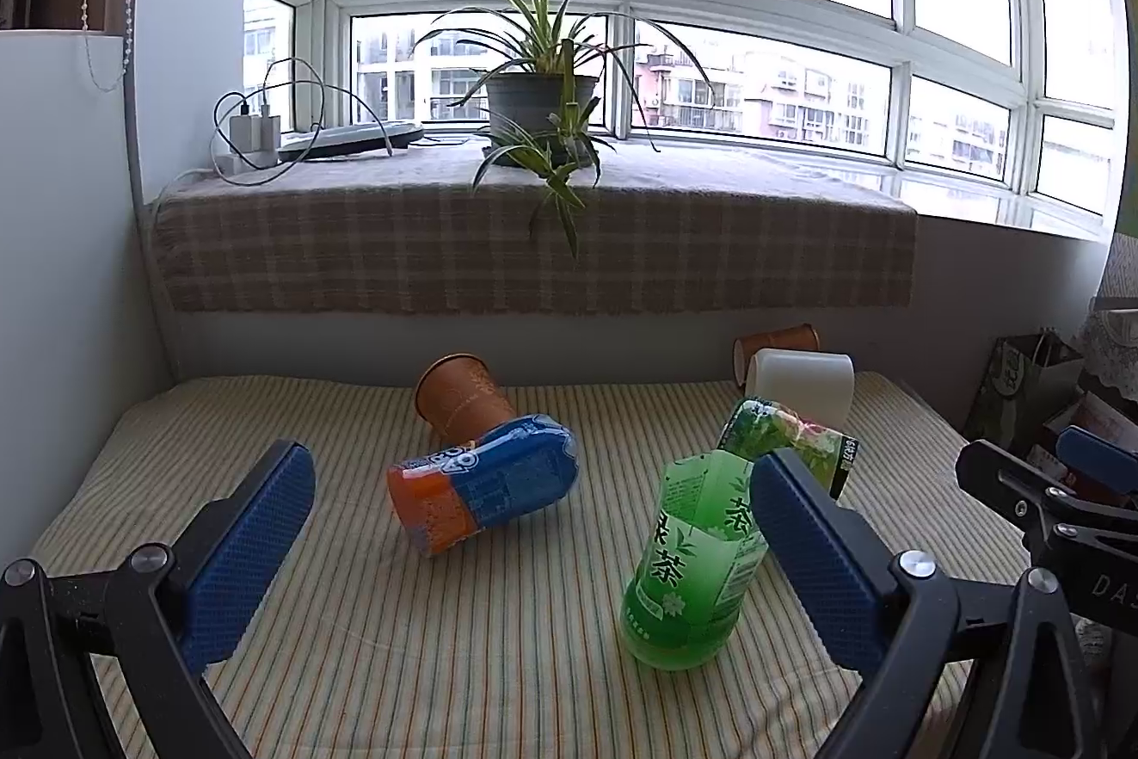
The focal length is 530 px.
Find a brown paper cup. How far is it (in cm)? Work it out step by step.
Location: (461, 401)
Edges: (427, 421), (492, 378)
Size in the image = sqrt((492 - 427)**2 + (421 - 378)**2) = 78 px
Physical size ~ 6.3 cm
Depth = focal length * physical size / size in the image = 530 * 6.3 / 78 = 42.8 cm
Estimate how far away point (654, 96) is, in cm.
124.4
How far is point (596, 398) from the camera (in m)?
0.51
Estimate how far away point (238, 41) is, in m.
0.66
